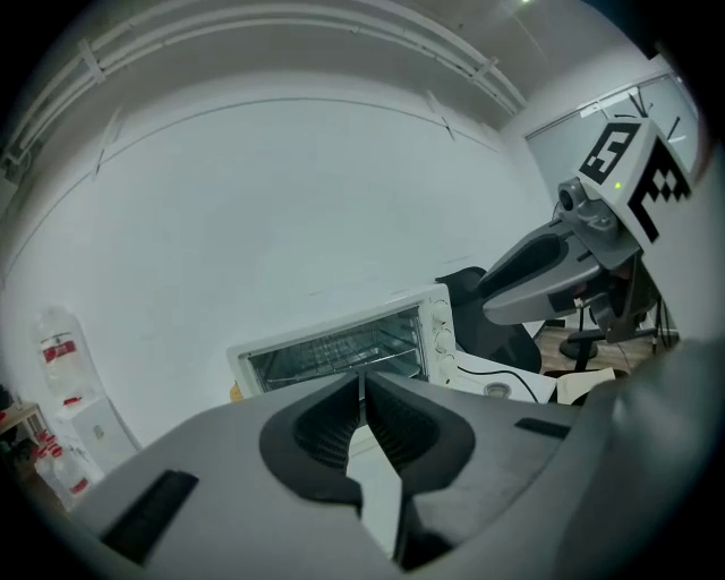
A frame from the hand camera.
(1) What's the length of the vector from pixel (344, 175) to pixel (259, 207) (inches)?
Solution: My estimate is 15.8 in.
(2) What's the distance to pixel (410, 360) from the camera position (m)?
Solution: It's 0.392 m away.
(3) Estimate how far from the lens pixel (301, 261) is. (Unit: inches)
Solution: It's 24.8 in away.
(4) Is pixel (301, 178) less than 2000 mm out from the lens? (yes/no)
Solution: Yes
